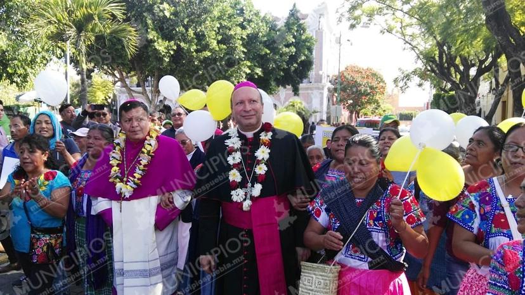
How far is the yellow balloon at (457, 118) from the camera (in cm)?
504.7
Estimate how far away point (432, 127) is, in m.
3.041
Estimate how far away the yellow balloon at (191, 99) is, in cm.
537.9
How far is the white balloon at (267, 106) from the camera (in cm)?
420.3
